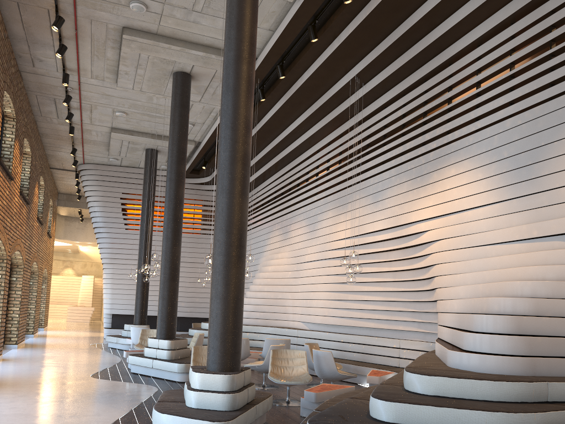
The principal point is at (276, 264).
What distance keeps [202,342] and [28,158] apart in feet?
23.5

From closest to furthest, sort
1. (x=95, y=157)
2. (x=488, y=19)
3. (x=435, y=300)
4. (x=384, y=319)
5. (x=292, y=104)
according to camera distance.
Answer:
(x=488, y=19)
(x=435, y=300)
(x=384, y=319)
(x=292, y=104)
(x=95, y=157)

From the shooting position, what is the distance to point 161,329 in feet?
30.4

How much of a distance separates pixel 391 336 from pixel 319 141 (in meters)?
5.04

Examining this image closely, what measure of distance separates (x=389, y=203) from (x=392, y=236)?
1.91 ft

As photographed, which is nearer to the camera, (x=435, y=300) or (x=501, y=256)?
(x=501, y=256)

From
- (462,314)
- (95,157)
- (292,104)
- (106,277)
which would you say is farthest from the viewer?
(106,277)

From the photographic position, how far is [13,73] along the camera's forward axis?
382 inches

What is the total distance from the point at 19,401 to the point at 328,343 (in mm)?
6120

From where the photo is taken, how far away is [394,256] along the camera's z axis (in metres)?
8.71

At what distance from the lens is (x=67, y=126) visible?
1352cm

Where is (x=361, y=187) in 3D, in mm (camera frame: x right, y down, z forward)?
(1660, -1511, 9520)

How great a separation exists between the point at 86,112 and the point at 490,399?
11869 millimetres

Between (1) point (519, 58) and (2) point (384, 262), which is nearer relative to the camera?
(1) point (519, 58)

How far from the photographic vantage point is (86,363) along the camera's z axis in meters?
10.6

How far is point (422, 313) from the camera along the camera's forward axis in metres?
8.67

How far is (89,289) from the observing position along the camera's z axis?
3110cm

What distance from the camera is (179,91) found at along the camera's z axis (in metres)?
9.67

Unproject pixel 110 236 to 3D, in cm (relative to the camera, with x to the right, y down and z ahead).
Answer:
(-594, -102, 1734)

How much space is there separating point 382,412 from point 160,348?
614cm

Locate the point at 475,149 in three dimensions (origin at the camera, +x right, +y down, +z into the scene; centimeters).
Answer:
(272, -158, 668)

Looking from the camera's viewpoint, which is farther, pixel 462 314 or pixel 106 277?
pixel 106 277

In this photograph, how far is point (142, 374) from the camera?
367 inches
